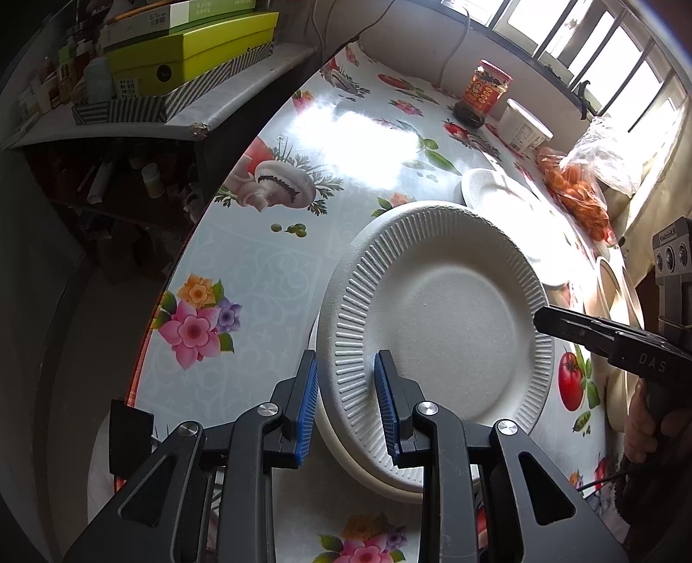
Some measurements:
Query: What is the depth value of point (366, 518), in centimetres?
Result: Roughly 11.5 cm.
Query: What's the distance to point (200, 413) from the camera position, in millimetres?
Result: Roughly 120 mm.
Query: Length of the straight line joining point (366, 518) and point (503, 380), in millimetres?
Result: Roughly 123 mm.
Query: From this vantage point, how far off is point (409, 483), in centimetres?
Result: Roughly 10.2 cm.
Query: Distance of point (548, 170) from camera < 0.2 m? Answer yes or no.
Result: No.
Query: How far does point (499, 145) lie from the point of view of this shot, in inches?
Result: Roughly 15.4 in.
